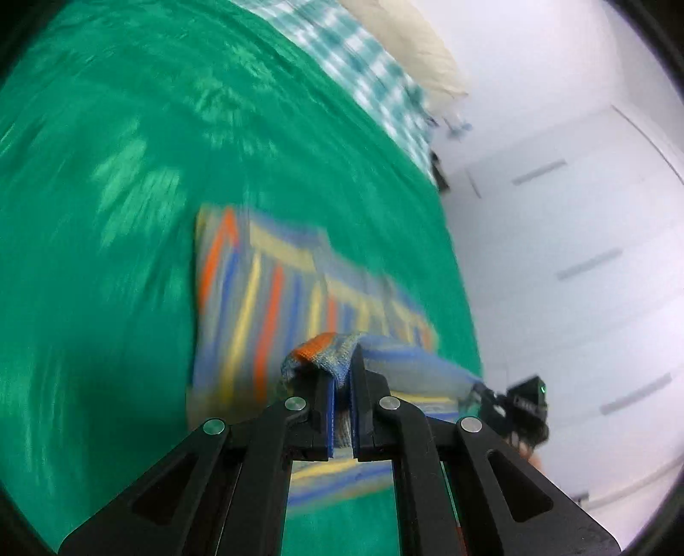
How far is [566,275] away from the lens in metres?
1.083

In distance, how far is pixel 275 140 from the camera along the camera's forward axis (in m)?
0.312

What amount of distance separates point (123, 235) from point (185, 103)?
17.8cm

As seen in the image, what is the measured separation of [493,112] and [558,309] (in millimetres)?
1447

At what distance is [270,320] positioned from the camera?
0.229m

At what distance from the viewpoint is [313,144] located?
385 millimetres

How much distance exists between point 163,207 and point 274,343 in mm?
152

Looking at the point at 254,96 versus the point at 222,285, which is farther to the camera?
the point at 254,96

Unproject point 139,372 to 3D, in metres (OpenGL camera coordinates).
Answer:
(-0.133, -0.059, -0.132)

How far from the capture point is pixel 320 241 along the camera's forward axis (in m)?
0.319

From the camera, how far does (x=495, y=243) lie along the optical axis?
1.488 metres

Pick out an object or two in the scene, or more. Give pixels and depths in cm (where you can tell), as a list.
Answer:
- green-and-white checked cloth (364, 64): 88.0 cm
- small knitted garment (257, 308): 22.1 cm
- cream cloth (415, 47)

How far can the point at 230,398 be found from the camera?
0.172 meters

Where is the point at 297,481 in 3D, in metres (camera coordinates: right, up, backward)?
(-0.030, -0.145, -0.152)

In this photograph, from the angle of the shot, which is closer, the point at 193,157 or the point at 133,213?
the point at 133,213

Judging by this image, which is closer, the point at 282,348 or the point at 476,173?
the point at 282,348

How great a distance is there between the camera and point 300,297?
0.875ft

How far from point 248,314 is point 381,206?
1.238ft
